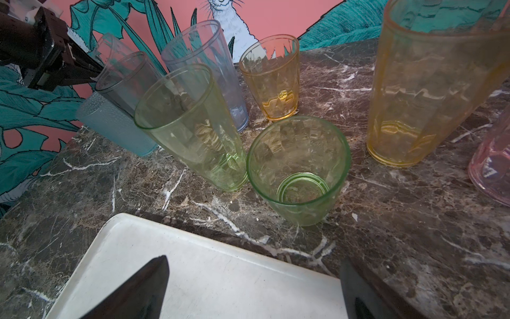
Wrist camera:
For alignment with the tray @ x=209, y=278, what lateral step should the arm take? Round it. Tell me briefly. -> Something like 5 cm to the left.
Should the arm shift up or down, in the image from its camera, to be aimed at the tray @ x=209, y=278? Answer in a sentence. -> Camera frame says down.
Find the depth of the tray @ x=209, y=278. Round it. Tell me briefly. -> Looks like 21 cm.
